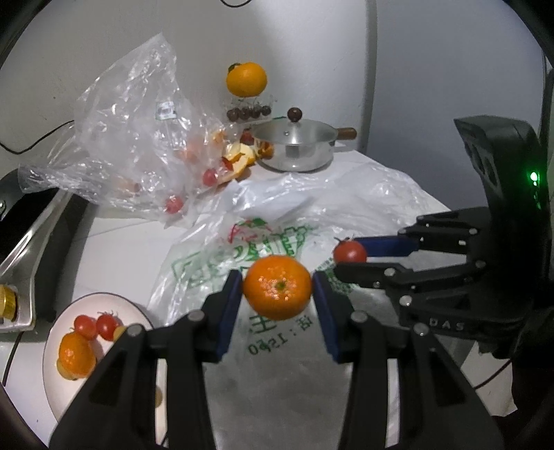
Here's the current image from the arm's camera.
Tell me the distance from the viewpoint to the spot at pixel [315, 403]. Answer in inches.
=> 4.6 in
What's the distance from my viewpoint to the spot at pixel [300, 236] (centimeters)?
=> 25.0 cm
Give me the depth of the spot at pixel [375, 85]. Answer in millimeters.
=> 460 mm
